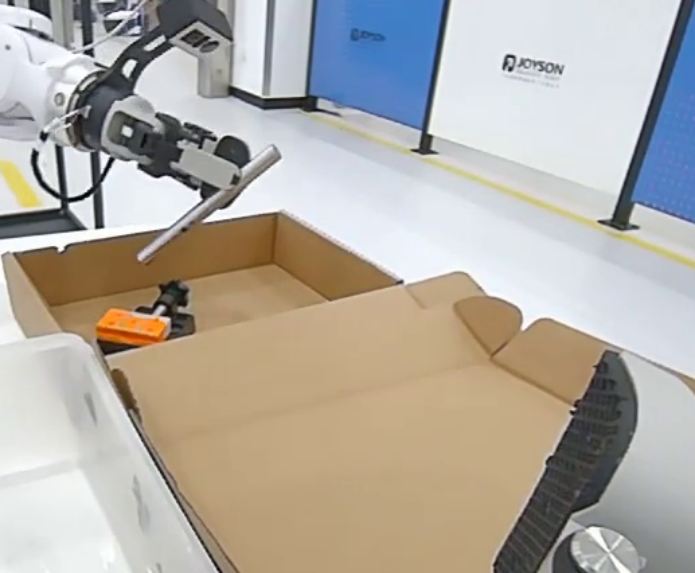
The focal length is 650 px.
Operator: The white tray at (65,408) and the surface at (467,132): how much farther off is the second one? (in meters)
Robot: 3.70 m
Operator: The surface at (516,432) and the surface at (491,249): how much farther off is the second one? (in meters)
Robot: 2.48 m
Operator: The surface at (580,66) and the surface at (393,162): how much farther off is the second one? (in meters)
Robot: 0.58 m
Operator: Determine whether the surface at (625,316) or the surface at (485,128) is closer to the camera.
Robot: the surface at (625,316)
